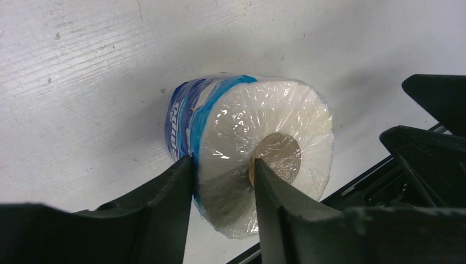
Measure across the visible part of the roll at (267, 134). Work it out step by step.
Physical span ≈ 9.1 cm
Opposite edges: (196, 170), (326, 106)
Span in pixels = √((326 − 196)² + (170 − 106)²) = 145 px
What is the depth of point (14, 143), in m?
0.18
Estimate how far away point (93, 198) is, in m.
0.22
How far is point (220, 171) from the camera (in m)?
0.13
